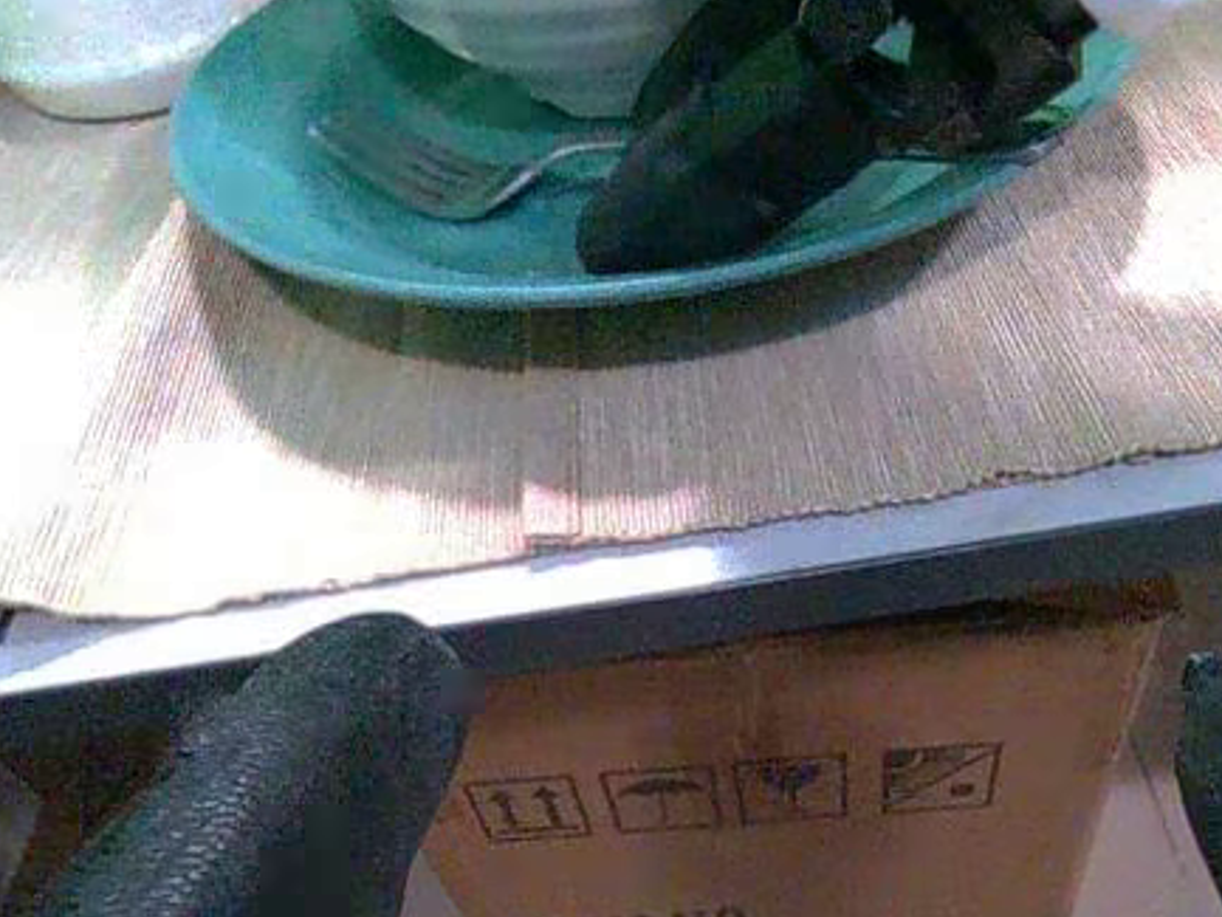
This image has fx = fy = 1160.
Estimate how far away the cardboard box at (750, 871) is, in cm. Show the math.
Actual span ≈ 30.0 cm
Edges: (464, 910), (1093, 826)
Span in pixels = √((1093 - 464)² + (910 - 826)²) = 635 px
Depth = focal length · actual span / span in pixels = 1160 · 30.0 / 635 = 54.8 cm
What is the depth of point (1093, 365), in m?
0.219
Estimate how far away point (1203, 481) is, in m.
0.193
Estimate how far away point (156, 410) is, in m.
0.238
